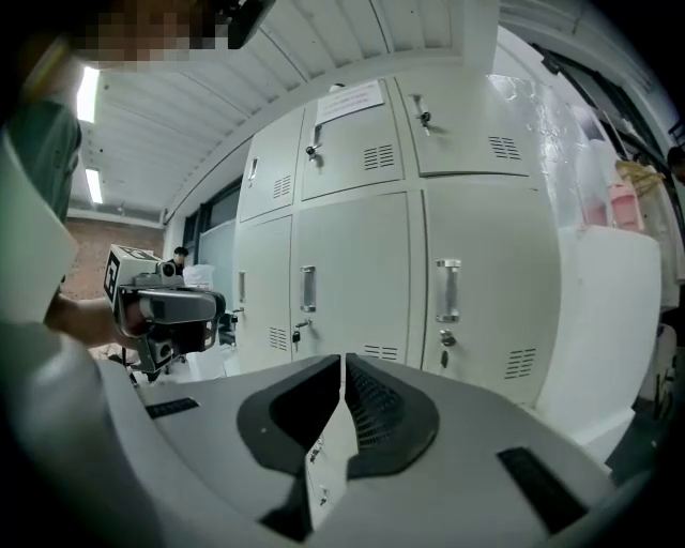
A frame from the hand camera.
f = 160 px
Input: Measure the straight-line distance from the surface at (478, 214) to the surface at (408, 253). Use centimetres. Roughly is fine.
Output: approximately 15 cm
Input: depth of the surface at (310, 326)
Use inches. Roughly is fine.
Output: approximately 15 in
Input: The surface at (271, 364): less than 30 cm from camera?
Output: no
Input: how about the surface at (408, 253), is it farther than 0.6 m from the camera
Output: no
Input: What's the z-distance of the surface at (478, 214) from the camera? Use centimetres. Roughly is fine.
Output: approximately 23 cm
